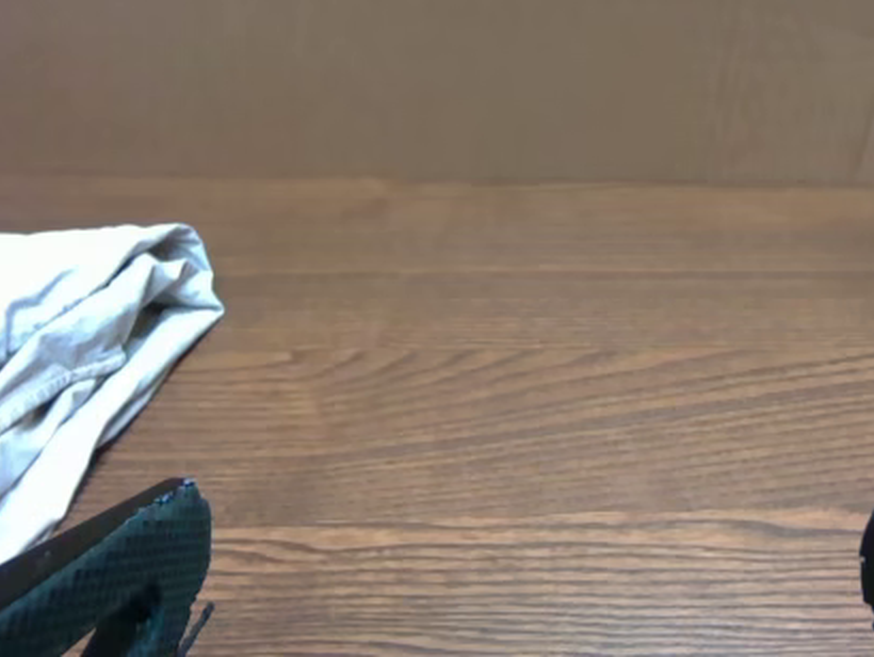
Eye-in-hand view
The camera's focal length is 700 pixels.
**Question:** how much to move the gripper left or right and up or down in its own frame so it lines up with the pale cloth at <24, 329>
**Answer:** 23.2cm left; 8.5cm down

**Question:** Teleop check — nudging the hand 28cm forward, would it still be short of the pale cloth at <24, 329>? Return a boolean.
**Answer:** False

